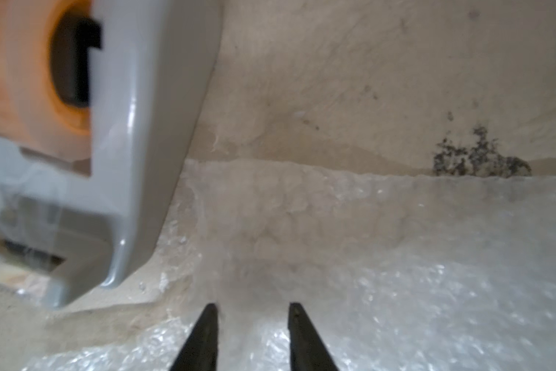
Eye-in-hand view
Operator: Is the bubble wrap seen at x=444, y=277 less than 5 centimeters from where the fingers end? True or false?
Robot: false
